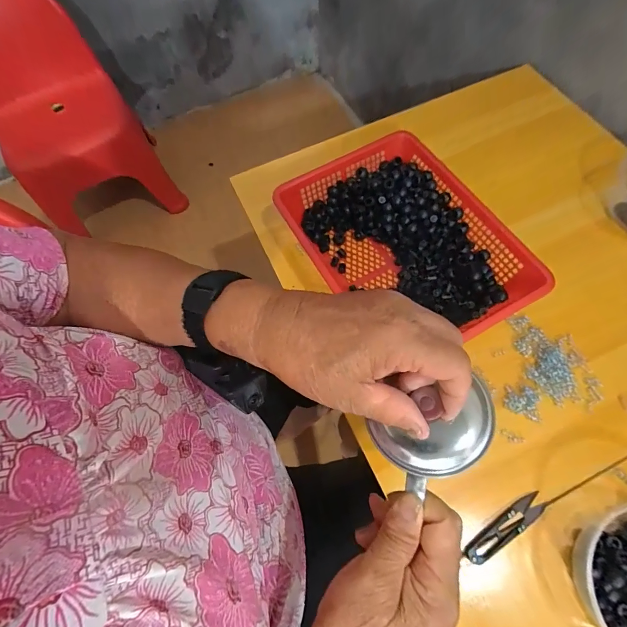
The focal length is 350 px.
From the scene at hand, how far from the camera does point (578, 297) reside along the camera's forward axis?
463mm

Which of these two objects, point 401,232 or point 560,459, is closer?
point 560,459

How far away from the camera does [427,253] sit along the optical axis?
47.4 cm

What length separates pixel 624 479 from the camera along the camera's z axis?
372 mm

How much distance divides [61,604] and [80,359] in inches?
5.05

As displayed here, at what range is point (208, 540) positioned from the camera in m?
0.226

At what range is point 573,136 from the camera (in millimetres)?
571

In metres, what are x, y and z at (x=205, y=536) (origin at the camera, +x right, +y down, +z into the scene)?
(-0.070, 0.145, 0.226)

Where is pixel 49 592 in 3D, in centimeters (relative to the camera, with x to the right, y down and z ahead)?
(-10.8, 11.4, 14.2)

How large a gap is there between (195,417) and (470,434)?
19.9 centimetres

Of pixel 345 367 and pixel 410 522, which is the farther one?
pixel 410 522

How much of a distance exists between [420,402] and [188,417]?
0.564 ft

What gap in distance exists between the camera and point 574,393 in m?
0.411

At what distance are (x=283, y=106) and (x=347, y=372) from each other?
1527 mm

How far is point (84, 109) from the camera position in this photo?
1.013 m

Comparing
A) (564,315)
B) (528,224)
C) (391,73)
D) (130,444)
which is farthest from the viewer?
(391,73)

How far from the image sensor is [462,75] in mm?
797

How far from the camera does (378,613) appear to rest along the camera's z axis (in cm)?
19.7

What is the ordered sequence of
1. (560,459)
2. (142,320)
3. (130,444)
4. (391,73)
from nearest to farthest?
(130,444), (142,320), (560,459), (391,73)

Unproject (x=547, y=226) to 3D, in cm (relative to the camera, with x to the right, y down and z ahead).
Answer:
(34.8, -12.9, 51.7)

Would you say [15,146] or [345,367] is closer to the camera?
[345,367]

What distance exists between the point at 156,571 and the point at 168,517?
1.50 inches
